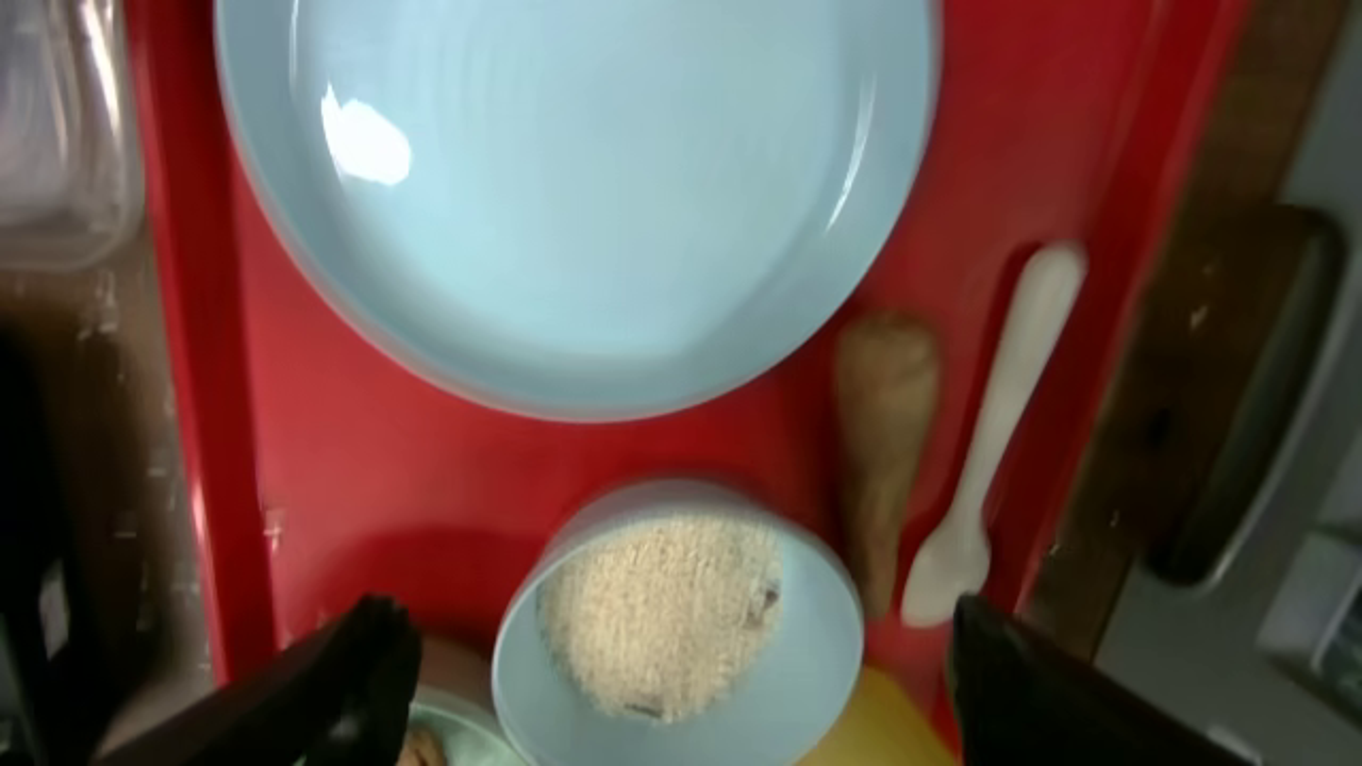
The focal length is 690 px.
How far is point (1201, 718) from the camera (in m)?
0.26
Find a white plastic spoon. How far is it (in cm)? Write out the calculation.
Location: (948, 573)
Edge pixels: (929, 623), (1071, 245)
Apparent size = sqrt((1071 - 929)^2 + (623 - 245)^2) = 404 px
True size: about 15.4 cm
Depth = focal length * true size / apparent size = 690 * 15.4 / 404 = 26.3 cm
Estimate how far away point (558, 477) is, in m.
0.25
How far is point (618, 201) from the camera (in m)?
0.21
